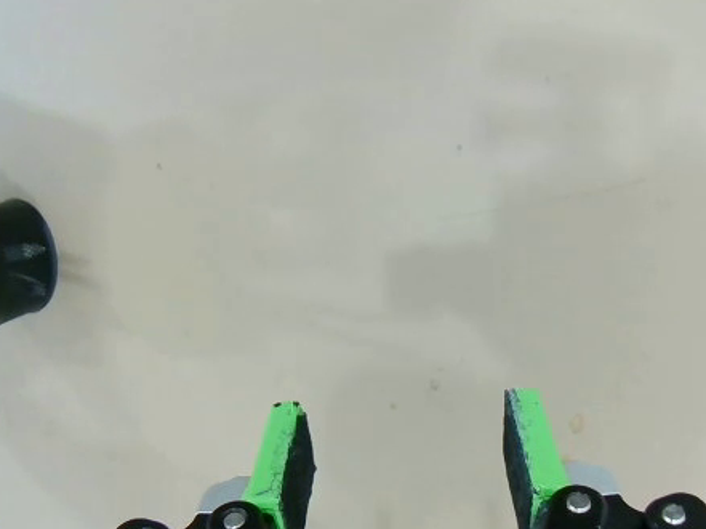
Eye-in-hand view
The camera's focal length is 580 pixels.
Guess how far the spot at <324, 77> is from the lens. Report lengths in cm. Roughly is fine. 28
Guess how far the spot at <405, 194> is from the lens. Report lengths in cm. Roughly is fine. 28
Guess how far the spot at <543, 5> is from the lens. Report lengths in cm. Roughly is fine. 24
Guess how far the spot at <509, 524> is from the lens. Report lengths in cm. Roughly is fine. 30
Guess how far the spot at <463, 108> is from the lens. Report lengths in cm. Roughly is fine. 26
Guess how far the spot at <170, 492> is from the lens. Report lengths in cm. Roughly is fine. 37
